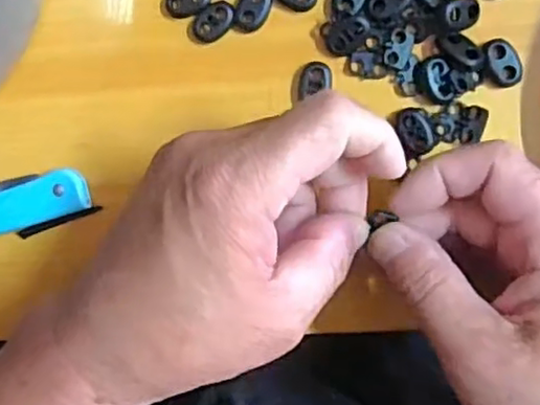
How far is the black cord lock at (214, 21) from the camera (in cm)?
32.3
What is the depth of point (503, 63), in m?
0.30
